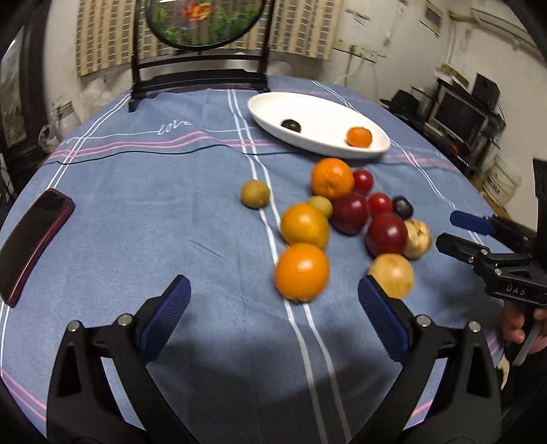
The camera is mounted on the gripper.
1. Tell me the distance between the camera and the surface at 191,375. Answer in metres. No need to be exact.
0.09 metres
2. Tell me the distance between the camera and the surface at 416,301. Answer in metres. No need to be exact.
0.14 metres
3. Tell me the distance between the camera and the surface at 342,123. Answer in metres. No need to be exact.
0.39 metres
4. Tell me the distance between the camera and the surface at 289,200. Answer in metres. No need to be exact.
0.21 metres
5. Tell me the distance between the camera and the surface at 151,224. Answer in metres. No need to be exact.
0.16 metres
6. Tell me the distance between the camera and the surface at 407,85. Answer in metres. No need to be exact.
1.12 metres
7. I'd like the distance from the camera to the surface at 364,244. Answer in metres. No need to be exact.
0.18 metres
